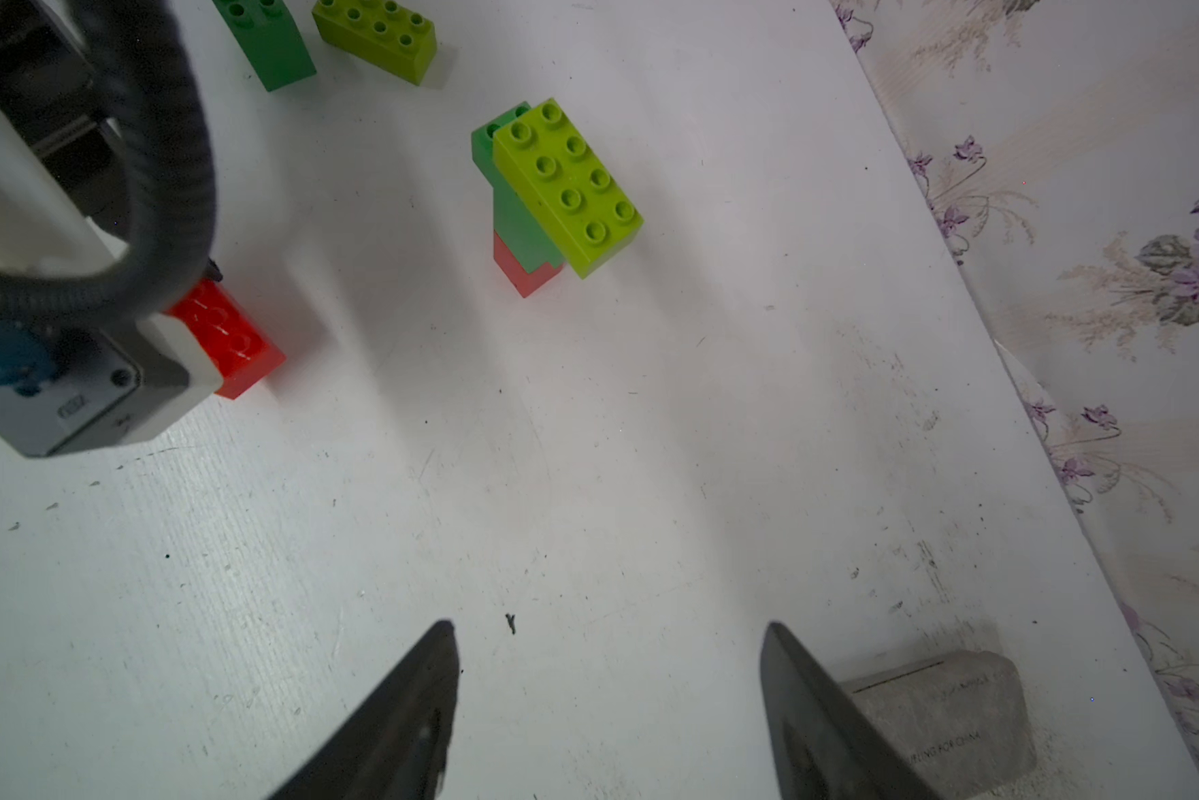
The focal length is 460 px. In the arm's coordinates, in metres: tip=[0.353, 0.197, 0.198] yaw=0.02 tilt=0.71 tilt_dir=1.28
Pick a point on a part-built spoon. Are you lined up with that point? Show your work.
Part-built spoon: pixel (563, 188)
Going straight down, the gripper lands at: (521, 546)
Error right in the image: about -0.001 m
Error up in the image: about 0.143 m
Image right, in the arm's axes = (cos(yaw), sin(yaw)) = (cos(0.02), sin(0.02)) = (1.000, 0.020)
Image up, in the arm's axes = (-sin(yaw), cos(yaw)) = (-0.020, 1.000)
Move = error right * image right + error up * image up = -0.001 * (1.000, 0.020) + 0.143 * (-0.020, 1.000) = (-0.004, 0.143) m
Target = tip + move = (0.353, 0.197) + (-0.004, 0.143) = (0.349, 0.340) m
Length of the move = sqrt((-0.004)^2 + 0.143^2) = 0.143 m
Lined up (within 0.02 m)? 0.143 >= 0.02, so no
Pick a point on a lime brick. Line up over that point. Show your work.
Lime brick: pixel (374, 27)
Going straight down, the gripper lands at: (521, 546)
Error right in the image: about -0.107 m
Error up in the image: about 0.292 m
Image right, in the arm's axes = (cos(yaw), sin(yaw)) = (cos(0.02), sin(0.02)) = (1.000, 0.020)
Image up, in the arm's axes = (-sin(yaw), cos(yaw)) = (-0.020, 1.000)
Move = error right * image right + error up * image up = -0.107 * (1.000, 0.020) + 0.292 * (-0.020, 1.000) = (-0.113, 0.290) m
Target = tip + move = (0.353, 0.197) + (-0.113, 0.290) = (0.240, 0.487) m
Length of the move = sqrt((-0.113)^2 + 0.290^2) = 0.311 m
Lined up already (within 0.02 m)? 0.311 >= 0.02, so no
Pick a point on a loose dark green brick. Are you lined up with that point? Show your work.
Loose dark green brick: pixel (263, 34)
Going straight down, the gripper lands at: (521, 546)
Error right in the image: about -0.159 m
Error up in the image: about 0.260 m
Image right, in the arm's axes = (cos(yaw), sin(yaw)) = (cos(0.02), sin(0.02)) = (1.000, 0.020)
Image up, in the arm's axes = (-sin(yaw), cos(yaw)) = (-0.020, 1.000)
Move = error right * image right + error up * image up = -0.159 * (1.000, 0.020) + 0.260 * (-0.020, 1.000) = (-0.164, 0.257) m
Target = tip + move = (0.353, 0.197) + (-0.164, 0.257) = (0.189, 0.454) m
Length of the move = sqrt((-0.164)^2 + 0.257^2) = 0.305 m
Lined up (within 0.02 m)? 0.305 >= 0.02, so no
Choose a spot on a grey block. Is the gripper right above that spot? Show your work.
Grey block: pixel (943, 717)
Going straight down, the gripper lands at: (521, 546)
Error right in the image: about 0.263 m
Error up in the image: about -0.096 m
Image right, in the arm's axes = (cos(yaw), sin(yaw)) = (cos(0.02), sin(0.02)) = (1.000, 0.020)
Image up, in the arm's axes = (-sin(yaw), cos(yaw)) = (-0.020, 1.000)
Move = error right * image right + error up * image up = 0.263 * (1.000, 0.020) + (-0.096) * (-0.020, 1.000) = (0.265, -0.091) m
Target = tip + move = (0.353, 0.197) + (0.265, -0.091) = (0.618, 0.106) m
Length of the move = sqrt(0.265^2 + (-0.091)^2) = 0.280 m
Lined up (within 0.02 m)? 0.280 >= 0.02, so no
